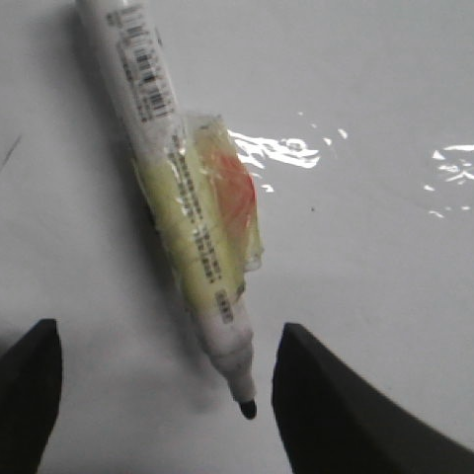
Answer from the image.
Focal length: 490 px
- Which way is the marker near (x=197, y=187) from the fingertips, left or right, and how far? Answer in a sentence.
- The lateral offset of the marker near (x=197, y=187) from the gripper fingertips is 0.7 centimetres right.
- How much does the wrist need to advance for the fingertips to be even with the marker near (x=197, y=187)? Answer in a sentence.
- The axial distance from the jaws to the marker near (x=197, y=187) is 2.0 centimetres.
- Teleop check: in the wrist view, should I jog up or down to line up with the marker near (x=197, y=187), and how far? Answer in a sentence.
- In the end effector frame, the vertical misalignment between the approach axis and the marker near (x=197, y=187) is 3.6 centimetres up.
